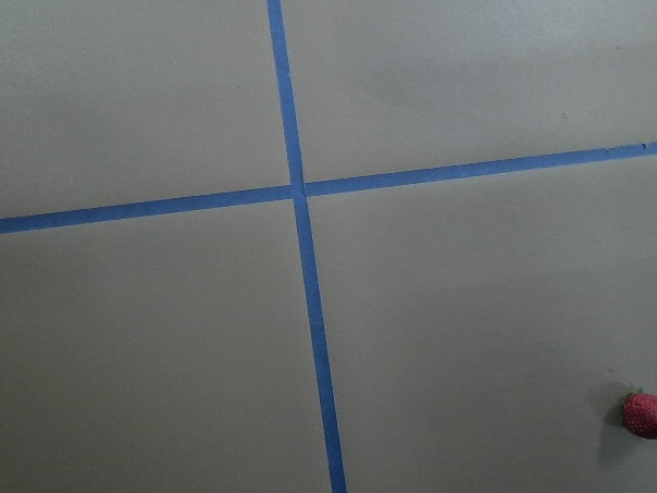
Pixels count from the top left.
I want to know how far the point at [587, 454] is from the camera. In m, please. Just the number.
0.356
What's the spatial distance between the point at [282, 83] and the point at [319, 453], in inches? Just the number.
10.1
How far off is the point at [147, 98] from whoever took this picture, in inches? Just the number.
13.8
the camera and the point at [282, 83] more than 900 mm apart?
Nope.
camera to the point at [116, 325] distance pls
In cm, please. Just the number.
33.7
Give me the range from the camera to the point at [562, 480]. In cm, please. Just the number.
35.3
